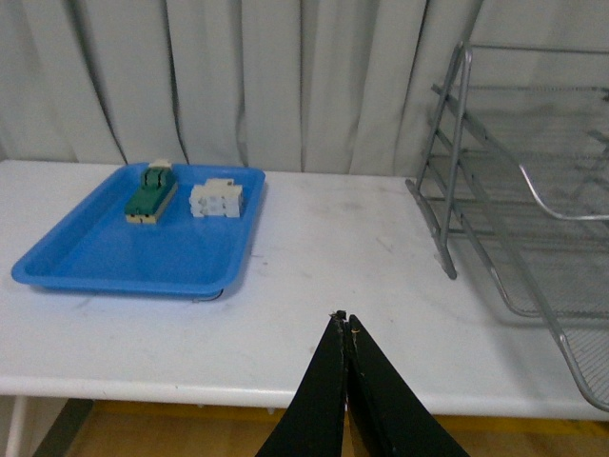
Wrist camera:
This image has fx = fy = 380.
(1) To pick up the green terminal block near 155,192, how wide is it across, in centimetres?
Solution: Somewhere near 5.2 centimetres.
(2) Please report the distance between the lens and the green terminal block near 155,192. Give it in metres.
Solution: Around 0.601 metres.
